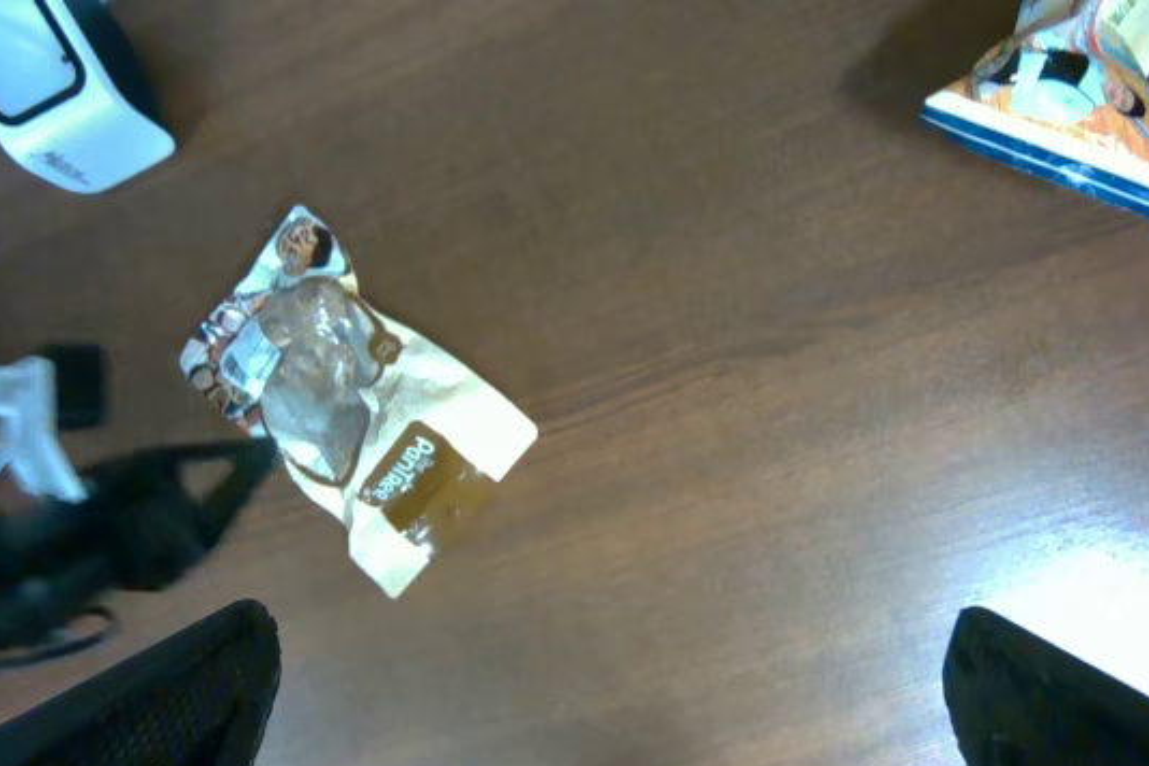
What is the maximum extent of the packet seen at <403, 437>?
224 millimetres
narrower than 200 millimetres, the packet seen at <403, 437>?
Yes
